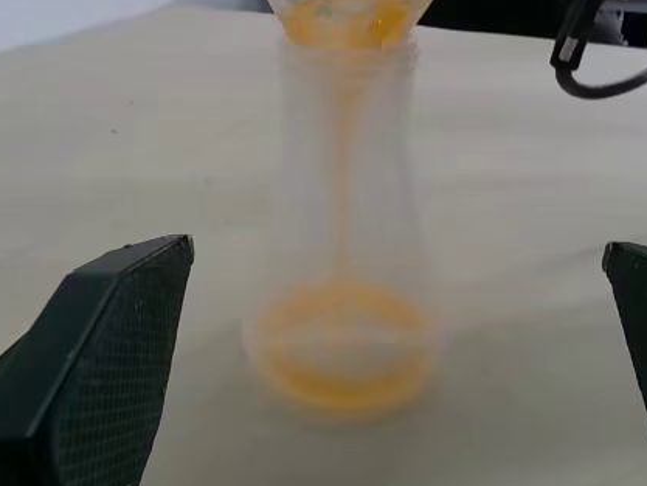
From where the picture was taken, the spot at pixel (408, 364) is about 0.24 meters away.
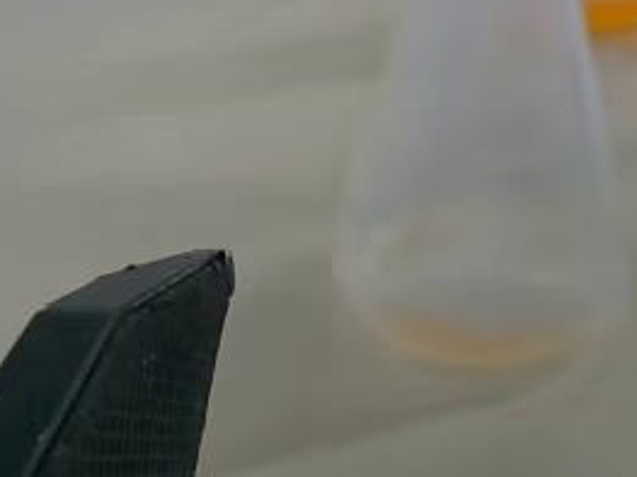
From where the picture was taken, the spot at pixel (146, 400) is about 0.08 meters away.
